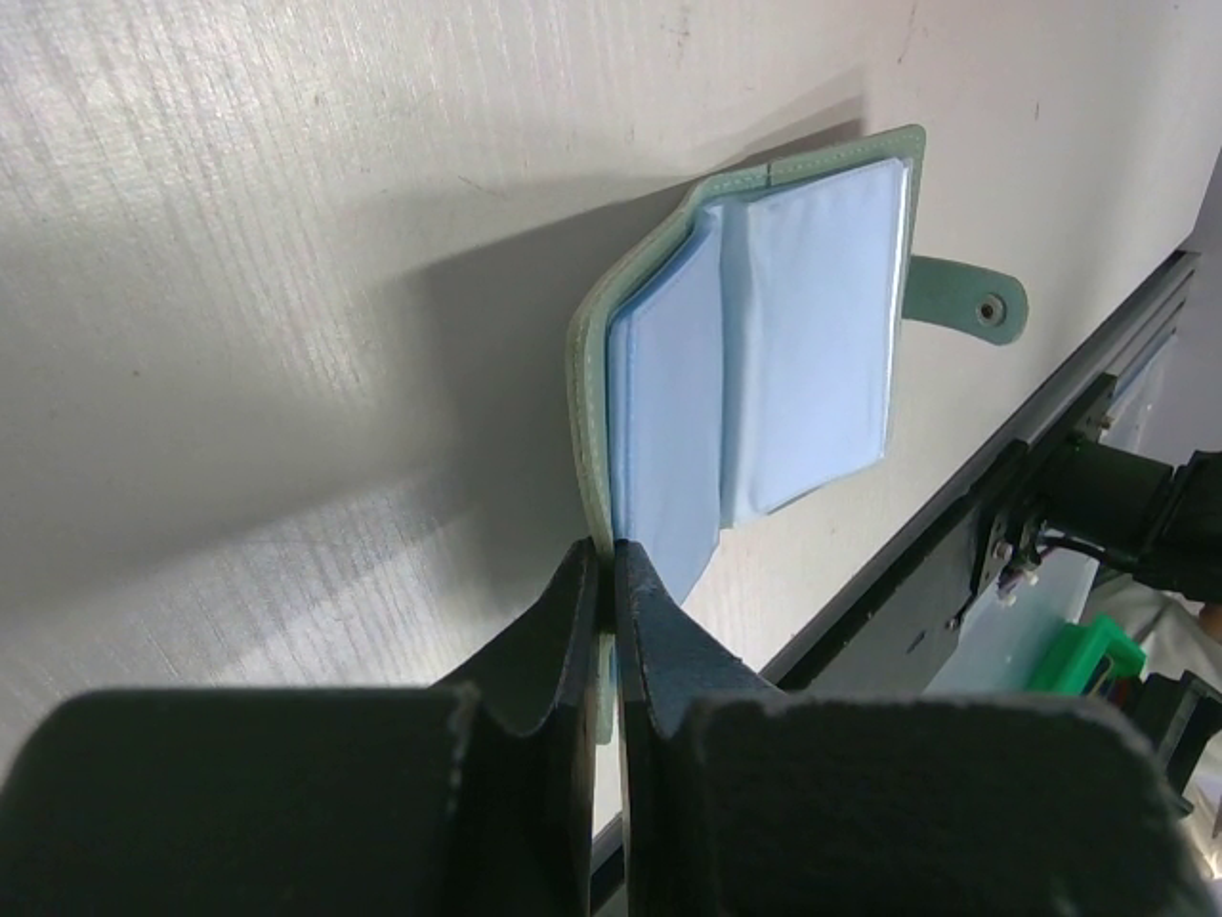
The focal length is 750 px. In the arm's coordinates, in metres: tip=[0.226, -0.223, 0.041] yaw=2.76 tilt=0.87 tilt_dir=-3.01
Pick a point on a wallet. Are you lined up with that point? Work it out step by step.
Wallet: at (732, 352)
Spot straight below the gripper: (519, 505)
Offset right in the picture ~ 0.052 m
Offset up in the picture ~ 0.026 m
Picture right, in the arm's axes = (cos(yaw), sin(yaw)) = (cos(2.76), sin(2.76)) = (-0.928, 0.372)
Picture up, in the arm's axes = (-sin(yaw), cos(yaw)) = (-0.372, -0.928)
Move = offset right * picture right + offset up * picture up = 0.052 * (-0.928, 0.372) + 0.026 * (-0.372, -0.928) = (-0.058, -0.005) m
Target = tip + move = (0.226, -0.223) + (-0.058, -0.005) = (0.168, -0.228) m
Distance to move = sqrt((-0.058)**2 + (-0.005)**2) = 0.058 m
Lined up (within 0.02 m)? 0.058 >= 0.02, so no
